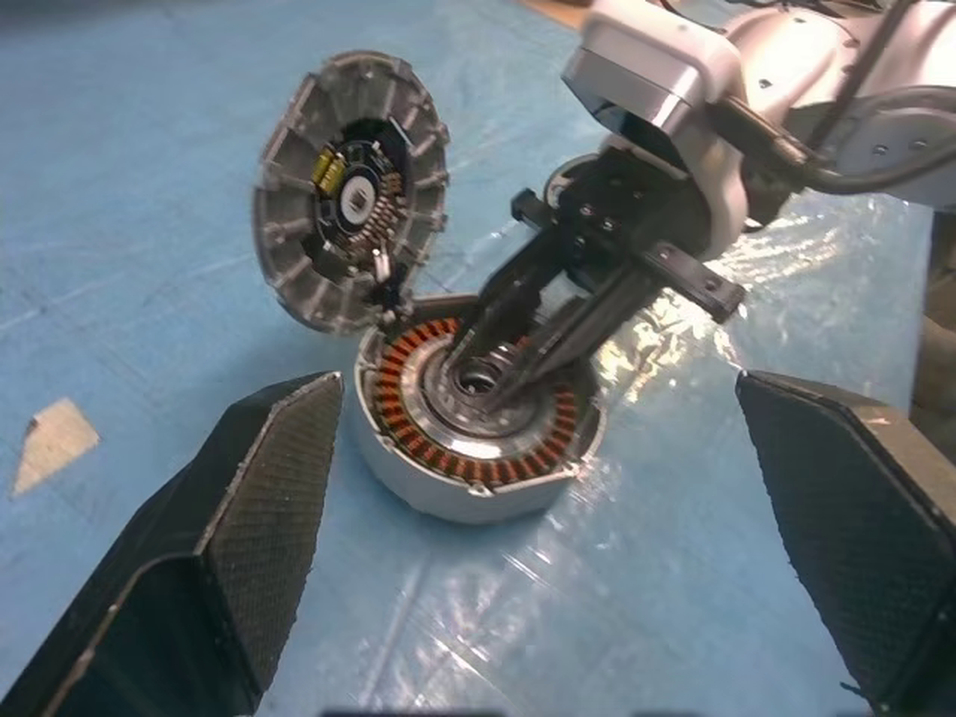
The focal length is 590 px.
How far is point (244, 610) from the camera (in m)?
0.066
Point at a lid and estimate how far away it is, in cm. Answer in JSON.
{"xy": [350, 190], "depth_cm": 19.5}
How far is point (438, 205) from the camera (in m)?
0.234
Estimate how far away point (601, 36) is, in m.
0.163
